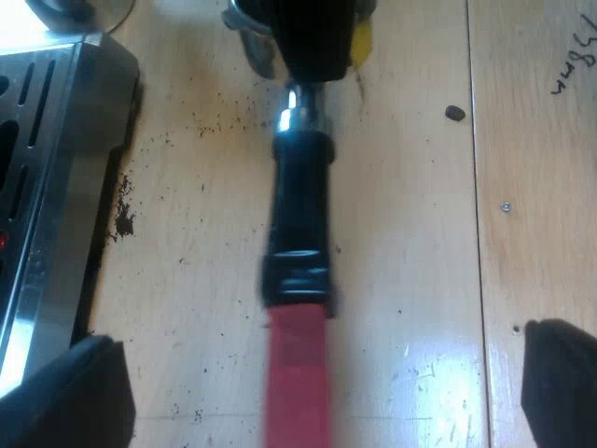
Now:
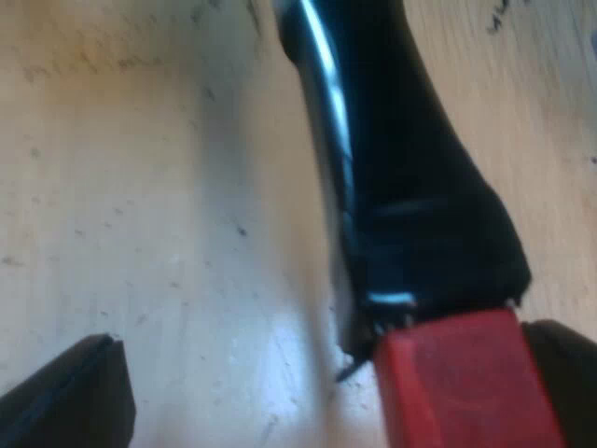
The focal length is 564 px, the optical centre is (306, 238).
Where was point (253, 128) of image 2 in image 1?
[353, 172]
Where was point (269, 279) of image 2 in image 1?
[354, 285]
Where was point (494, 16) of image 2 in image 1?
[561, 82]
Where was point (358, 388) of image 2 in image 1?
[414, 372]
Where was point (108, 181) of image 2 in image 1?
[248, 209]
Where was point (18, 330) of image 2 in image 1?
[183, 307]
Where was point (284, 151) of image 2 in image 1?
[375, 190]
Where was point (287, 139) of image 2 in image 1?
[378, 181]
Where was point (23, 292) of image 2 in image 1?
[188, 282]
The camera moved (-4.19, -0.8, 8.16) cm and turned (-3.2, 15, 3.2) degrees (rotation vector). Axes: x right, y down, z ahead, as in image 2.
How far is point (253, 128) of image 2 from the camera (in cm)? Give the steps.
Same point in image 1: (353, 172)
Lens distortion: small
With the camera's turn undone = (353, 172) rotated by (3.2, -15, -3.2) degrees = (199, 140)
Disparity in x = 199 − 253 = -54 px
Pixels from centre = 199 − 306 = -107 px
Depth = (focal length × move right − pixels from centre × move ahead) ÷ disparity = (564 × (-4.19) − (-107) × 8.16) ÷ (-54) = (-2363.16 − (-873.12)) ÷ (-54) = -1490.04 ÷ (-54) = 27.6 cm
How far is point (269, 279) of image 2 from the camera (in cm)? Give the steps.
Same point in image 1: (354, 285)
Lens distortion: small
With the camera's turn undone = (354, 285) rotated by (3.2, -15, -3.2) degrees = (207, 255)
Disparity in x = 207 − 269 = -62 px
Pixels from centre = 207 − 306 = -99 px
Depth = (focal length × move right − pixels from centre × move ahead) ÷ disparity = (564 × (-4.19) − (-99) × 8.16) ÷ (-62) = (-2363.16 − (-807.84)) ÷ (-62) = -1555.32 ÷ (-62) = 25.1 cm
